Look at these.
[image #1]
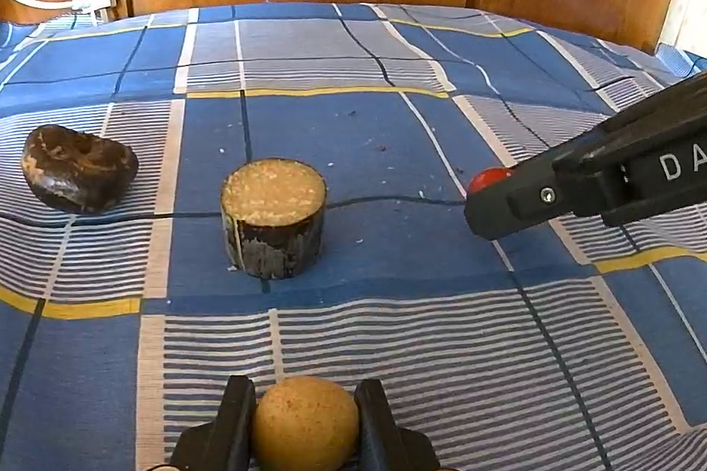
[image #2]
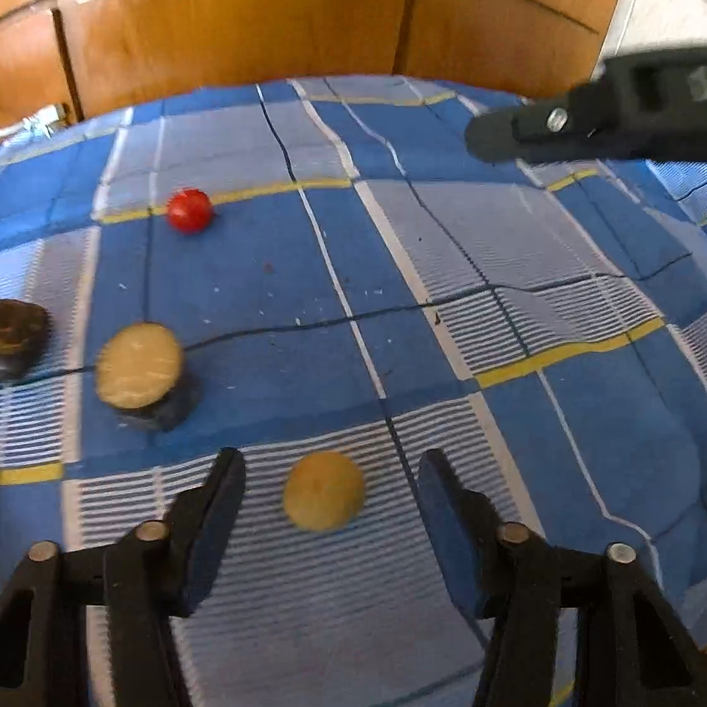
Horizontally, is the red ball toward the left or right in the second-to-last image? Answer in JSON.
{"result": "right"}

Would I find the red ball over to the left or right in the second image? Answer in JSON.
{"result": "left"}

